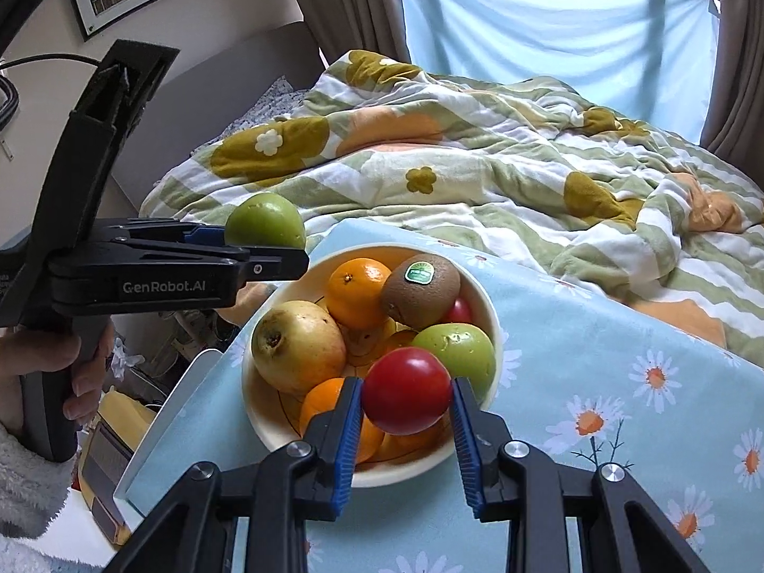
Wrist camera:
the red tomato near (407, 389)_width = 3.3 cm
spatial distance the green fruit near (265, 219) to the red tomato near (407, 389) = 12.6 cm
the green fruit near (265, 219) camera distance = 16.8 cm
